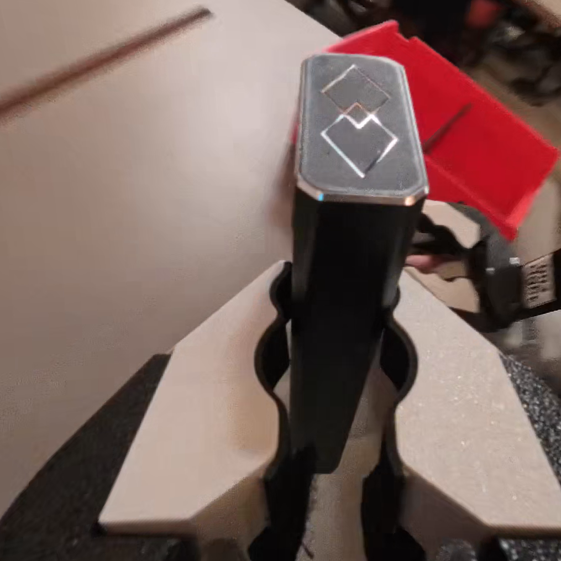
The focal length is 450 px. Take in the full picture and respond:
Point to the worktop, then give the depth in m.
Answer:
(34,210), 0.399 m

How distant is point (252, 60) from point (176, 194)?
278mm

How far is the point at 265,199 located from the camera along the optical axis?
1.597 feet

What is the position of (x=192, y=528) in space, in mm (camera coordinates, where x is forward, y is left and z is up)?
(62, 12, -35)

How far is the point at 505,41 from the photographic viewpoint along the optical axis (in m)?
2.907

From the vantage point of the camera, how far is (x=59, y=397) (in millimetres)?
319

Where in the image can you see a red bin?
(465, 135)

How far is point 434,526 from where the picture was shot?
0.211 feet

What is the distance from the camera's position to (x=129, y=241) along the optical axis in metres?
0.408

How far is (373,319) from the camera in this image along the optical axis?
4.10 inches

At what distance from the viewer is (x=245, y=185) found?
0.489m

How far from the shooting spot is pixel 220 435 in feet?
0.249

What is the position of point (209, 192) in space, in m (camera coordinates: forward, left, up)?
(0.469, 0.068, 0.087)

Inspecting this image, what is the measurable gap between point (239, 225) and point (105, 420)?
1.252ft
